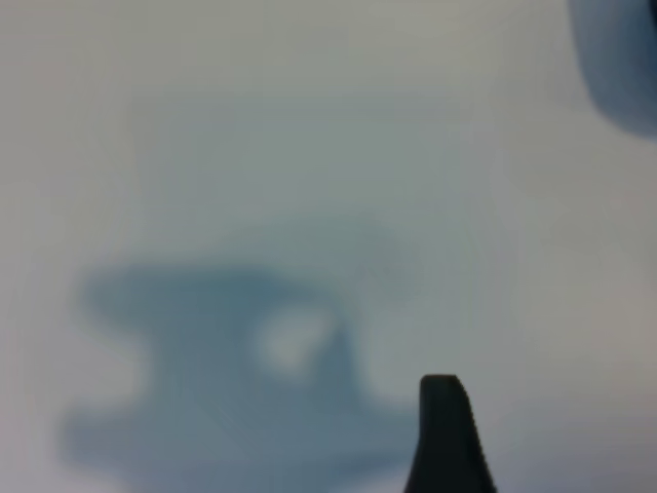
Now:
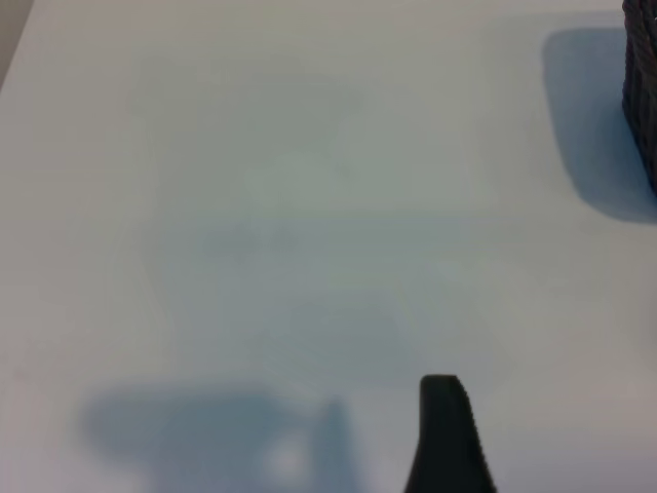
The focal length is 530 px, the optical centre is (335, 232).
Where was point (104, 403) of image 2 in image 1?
[87, 340]
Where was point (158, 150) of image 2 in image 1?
[128, 53]
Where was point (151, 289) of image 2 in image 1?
[129, 217]
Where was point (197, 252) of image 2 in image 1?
[178, 175]
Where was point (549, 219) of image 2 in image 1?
[567, 138]
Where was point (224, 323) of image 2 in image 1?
[211, 255]
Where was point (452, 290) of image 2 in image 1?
[456, 219]
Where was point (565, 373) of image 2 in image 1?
[571, 309]
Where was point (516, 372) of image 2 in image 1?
[521, 308]
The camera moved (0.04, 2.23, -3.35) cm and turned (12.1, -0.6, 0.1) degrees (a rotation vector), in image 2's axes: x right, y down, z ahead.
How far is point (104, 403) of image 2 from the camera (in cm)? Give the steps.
In image 1: (87, 340)
Lens distortion: small
With the camera's turn undone = (87, 340) rotated by (-12.1, 0.6, -0.1) degrees = (77, 463)
Parallax in y = 463 − 403 = 60 px
Pixels from centre = 463 − 232 = 231 px
Depth = (focal length × move down − pixels from centre × move ahead) ÷ parallax = (530 × 2.23 − 231 × (-3.35)) ÷ 60 = (1181.9 − (-773.85)) ÷ 60 = 1955.75 ÷ 60 = 32.6 cm
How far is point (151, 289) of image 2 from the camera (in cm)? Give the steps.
In image 1: (129, 217)
Lens distortion: small
With the camera's turn undone = (129, 217) rotated by (-12.1, 0.6, -0.1) degrees = (132, 330)
Parallax in y = 330 − 289 = 41 px
Pixels from centre = 330 − 232 = 98 px
Depth = (focal length × move down − pixels from centre × move ahead) ÷ parallax = (530 × 2.23 − 98 × (-3.35)) ÷ 41 = (1181.9 − (-328.3)) ÷ 41 = 1510.2 ÷ 41 = 36.8 cm
